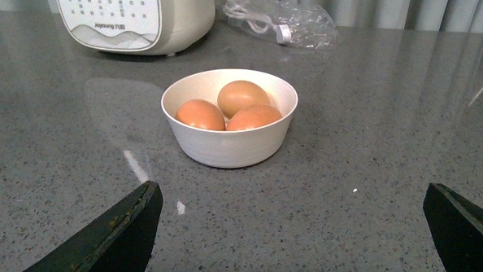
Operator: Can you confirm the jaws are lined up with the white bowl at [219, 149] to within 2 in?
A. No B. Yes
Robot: A. No
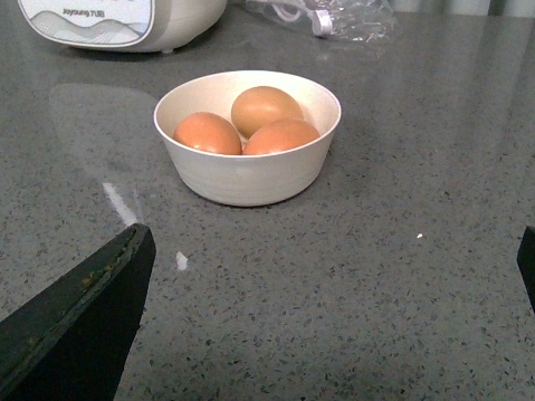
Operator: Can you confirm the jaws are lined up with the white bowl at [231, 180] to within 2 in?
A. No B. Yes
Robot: A. No
